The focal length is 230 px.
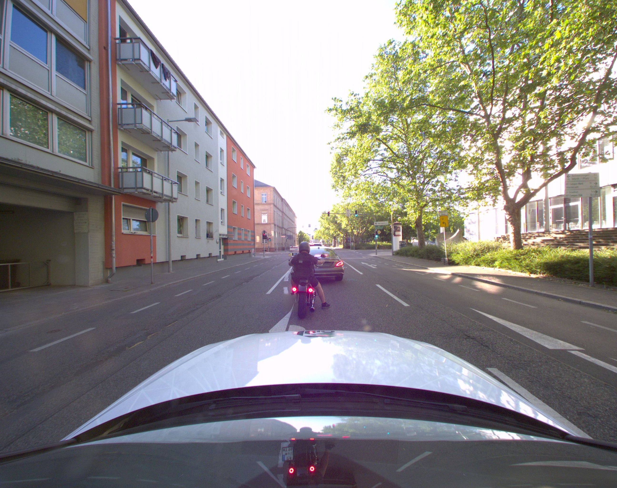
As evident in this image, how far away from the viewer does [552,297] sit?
6620mm

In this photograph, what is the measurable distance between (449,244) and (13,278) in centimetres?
2152

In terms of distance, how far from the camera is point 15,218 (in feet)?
29.9

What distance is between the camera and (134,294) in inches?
317

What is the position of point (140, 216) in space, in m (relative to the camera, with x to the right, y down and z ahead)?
(-8.71, -1.32, 11.68)

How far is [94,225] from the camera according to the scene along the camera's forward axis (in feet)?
29.7

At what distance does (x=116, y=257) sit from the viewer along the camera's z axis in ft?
31.9

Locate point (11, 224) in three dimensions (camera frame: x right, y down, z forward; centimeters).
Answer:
(-1191, -71, 913)

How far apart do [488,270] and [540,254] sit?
1.95 metres

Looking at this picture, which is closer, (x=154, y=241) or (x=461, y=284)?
(x=461, y=284)

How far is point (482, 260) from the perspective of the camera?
40.2 ft

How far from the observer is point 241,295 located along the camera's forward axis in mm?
7184

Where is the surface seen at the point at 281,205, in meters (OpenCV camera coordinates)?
(-8.14, -9.64, 60.82)

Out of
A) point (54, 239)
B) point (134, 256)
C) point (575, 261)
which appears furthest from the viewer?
point (134, 256)

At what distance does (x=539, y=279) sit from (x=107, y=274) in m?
17.0

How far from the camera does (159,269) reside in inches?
504

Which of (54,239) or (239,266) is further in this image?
(239,266)

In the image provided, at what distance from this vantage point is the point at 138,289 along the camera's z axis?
8.72 metres

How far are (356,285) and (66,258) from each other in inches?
446

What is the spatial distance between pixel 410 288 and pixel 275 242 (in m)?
44.8

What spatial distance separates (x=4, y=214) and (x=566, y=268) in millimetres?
21338

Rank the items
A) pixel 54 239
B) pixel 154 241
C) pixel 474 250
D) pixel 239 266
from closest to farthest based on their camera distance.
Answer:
1. pixel 54 239
2. pixel 154 241
3. pixel 474 250
4. pixel 239 266

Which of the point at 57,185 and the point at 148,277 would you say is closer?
the point at 57,185
